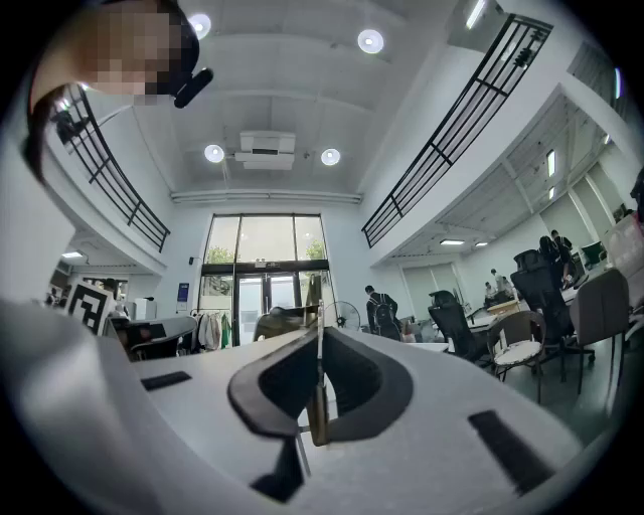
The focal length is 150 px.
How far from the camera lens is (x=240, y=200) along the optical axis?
425.6 centimetres

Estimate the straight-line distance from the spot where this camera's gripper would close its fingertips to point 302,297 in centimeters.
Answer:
388.3

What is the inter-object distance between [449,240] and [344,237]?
9.570ft

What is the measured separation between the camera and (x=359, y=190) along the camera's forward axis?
4790 mm

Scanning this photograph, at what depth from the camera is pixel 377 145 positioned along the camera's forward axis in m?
3.55

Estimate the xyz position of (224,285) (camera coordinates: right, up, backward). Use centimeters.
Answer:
(-253.9, -86.9, -345.3)

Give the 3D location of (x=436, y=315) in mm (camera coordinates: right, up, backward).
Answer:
(1230, -698, -1355)

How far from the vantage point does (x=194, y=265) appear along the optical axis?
3136 millimetres

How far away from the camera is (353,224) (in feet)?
16.05

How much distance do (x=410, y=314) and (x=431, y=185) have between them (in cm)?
346.7

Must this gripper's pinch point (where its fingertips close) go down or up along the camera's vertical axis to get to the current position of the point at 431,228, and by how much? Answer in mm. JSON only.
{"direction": "up", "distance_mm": 544}

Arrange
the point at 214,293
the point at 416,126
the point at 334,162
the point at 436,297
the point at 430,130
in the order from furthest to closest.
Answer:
1. the point at 334,162
2. the point at 214,293
3. the point at 416,126
4. the point at 430,130
5. the point at 436,297

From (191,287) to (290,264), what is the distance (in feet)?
8.46

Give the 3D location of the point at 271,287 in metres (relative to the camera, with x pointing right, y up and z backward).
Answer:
(-1.347, -0.921, -3.729)

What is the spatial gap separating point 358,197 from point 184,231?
552.5 centimetres

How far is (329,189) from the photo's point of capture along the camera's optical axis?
5183 millimetres

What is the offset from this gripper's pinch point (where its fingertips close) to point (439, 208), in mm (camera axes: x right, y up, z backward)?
(1985, 785, -2061)

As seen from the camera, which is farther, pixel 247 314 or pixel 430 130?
pixel 247 314

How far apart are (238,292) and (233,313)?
54.1 cm

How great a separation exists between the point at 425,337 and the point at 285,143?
6.20 m

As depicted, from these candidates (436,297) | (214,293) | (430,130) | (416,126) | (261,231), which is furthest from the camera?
(261,231)

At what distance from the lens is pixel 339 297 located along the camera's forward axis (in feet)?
12.23

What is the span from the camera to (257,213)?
460.0 cm

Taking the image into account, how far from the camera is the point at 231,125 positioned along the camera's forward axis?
10.160 feet

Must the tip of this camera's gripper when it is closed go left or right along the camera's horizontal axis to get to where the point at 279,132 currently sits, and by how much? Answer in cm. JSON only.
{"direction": "left", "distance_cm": 109.8}

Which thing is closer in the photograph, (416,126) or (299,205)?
(416,126)
